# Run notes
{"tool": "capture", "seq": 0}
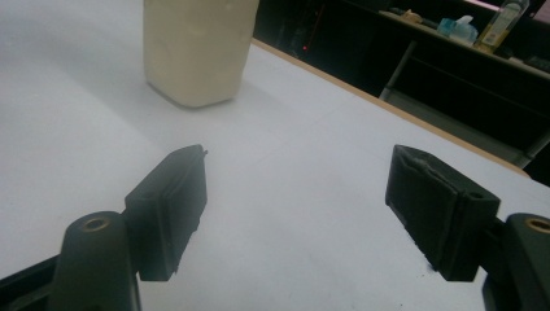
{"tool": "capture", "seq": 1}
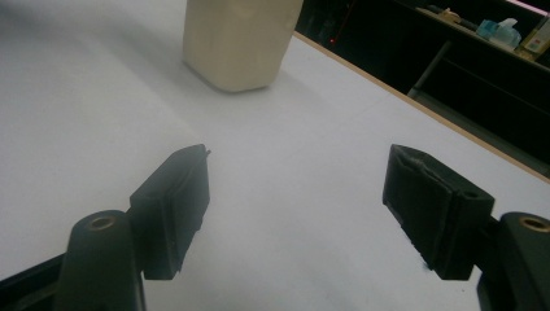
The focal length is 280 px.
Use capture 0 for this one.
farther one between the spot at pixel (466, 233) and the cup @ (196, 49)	the cup @ (196, 49)
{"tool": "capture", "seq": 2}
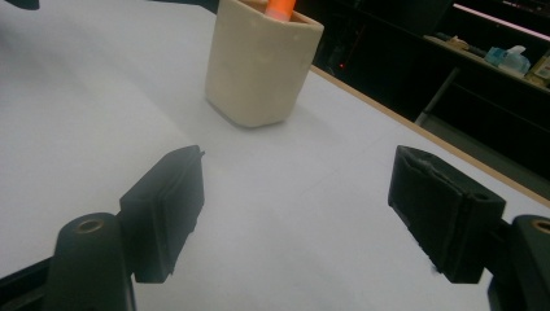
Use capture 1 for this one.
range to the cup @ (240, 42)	23 centimetres
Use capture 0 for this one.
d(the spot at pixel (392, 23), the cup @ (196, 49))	100 centimetres
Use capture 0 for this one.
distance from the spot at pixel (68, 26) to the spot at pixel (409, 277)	46 centimetres
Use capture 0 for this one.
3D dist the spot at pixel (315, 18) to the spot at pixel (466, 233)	208 centimetres
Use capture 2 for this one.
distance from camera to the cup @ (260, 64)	24 centimetres
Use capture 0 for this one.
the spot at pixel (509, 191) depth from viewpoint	33 centimetres
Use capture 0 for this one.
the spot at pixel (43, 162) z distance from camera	18 centimetres
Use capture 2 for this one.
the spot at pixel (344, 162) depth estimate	30 centimetres
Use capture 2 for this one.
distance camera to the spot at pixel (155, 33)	42 centimetres
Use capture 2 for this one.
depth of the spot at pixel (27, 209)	16 centimetres
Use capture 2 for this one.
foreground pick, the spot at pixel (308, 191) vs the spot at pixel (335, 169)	the spot at pixel (308, 191)
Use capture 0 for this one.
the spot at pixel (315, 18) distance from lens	191 centimetres
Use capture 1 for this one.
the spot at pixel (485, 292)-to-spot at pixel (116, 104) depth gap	14 centimetres
